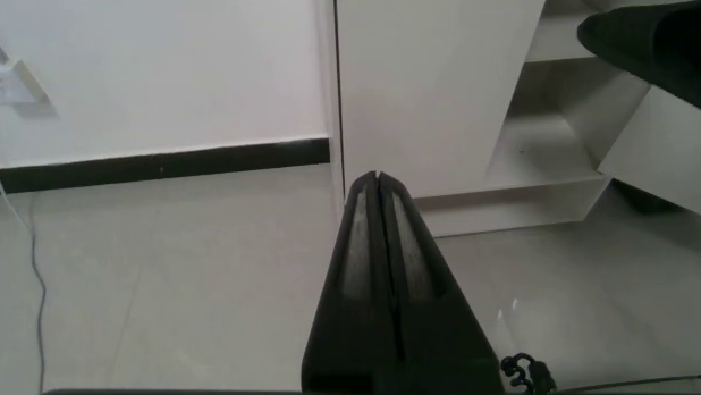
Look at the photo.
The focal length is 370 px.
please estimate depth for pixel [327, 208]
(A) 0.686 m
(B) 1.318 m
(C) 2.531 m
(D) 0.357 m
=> (A)
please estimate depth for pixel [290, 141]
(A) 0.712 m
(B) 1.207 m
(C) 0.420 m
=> (A)
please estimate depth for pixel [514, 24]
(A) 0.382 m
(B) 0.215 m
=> (A)
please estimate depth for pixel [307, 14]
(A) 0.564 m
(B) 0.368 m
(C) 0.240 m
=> (A)
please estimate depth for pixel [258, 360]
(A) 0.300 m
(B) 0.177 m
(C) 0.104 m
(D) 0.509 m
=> (D)
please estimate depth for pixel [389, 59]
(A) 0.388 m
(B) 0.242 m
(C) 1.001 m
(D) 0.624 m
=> (A)
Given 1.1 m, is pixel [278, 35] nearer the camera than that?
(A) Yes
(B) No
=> (A)
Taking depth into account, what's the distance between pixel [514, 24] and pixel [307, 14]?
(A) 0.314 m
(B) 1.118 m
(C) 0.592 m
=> (A)
